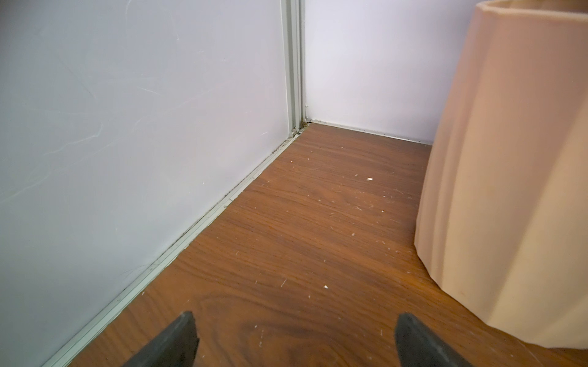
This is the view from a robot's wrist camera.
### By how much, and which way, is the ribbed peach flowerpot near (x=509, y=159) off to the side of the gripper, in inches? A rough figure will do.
Right 5 inches

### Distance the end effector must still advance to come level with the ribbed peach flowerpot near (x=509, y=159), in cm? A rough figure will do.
Approx. 5 centimetres

